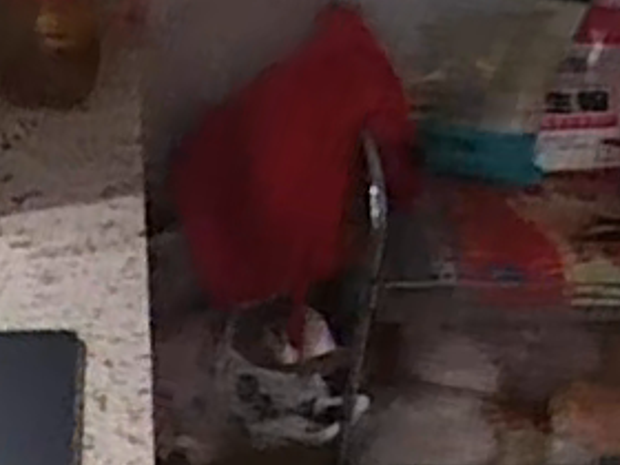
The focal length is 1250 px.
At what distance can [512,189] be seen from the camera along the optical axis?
1256mm

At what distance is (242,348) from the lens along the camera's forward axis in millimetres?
1181

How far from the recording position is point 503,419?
1.340 m

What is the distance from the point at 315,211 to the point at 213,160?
12.1 cm

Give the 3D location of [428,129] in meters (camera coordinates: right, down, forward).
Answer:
(0.114, -0.100, 1.234)

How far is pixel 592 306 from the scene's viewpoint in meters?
1.190

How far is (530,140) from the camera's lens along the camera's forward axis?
128.4 centimetres

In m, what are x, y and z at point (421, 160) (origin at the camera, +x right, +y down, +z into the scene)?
(0.107, -0.069, 1.219)

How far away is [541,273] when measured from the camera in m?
1.176

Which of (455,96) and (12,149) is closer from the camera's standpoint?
(12,149)

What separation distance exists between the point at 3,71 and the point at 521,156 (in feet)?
1.723

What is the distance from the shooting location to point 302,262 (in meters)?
1.250

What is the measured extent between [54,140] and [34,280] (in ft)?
0.552

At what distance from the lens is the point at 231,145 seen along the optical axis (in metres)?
1.171

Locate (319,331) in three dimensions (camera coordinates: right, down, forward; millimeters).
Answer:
(9, 97, 1228)

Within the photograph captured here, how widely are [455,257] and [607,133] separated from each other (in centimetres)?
23.8

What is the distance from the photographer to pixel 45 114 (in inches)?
42.25

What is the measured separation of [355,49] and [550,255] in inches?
10.81

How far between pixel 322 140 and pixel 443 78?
14.1 cm
